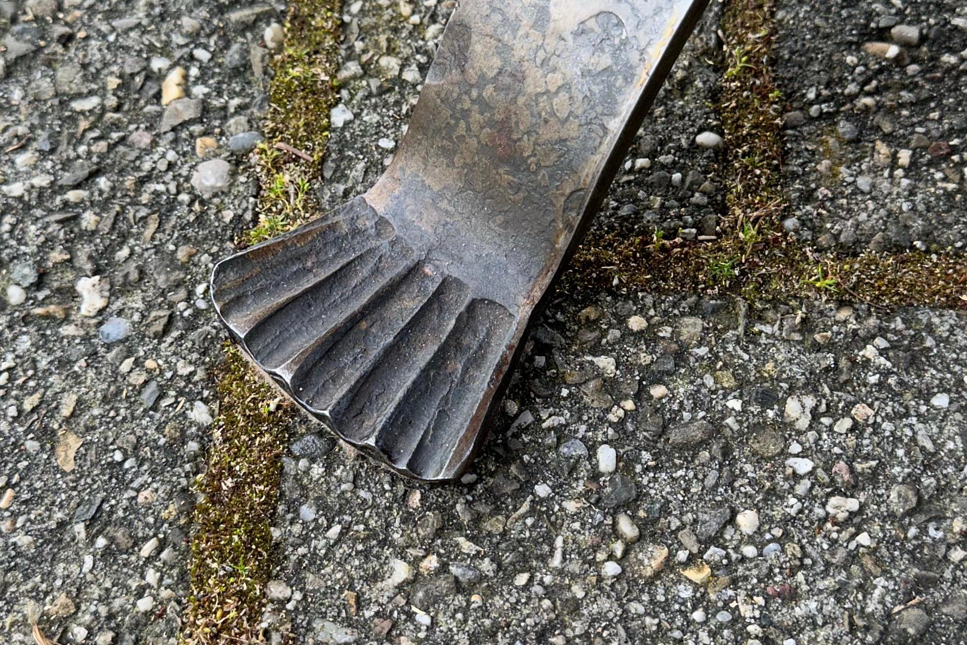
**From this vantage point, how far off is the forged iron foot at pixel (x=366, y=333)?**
Around 18.4 inches

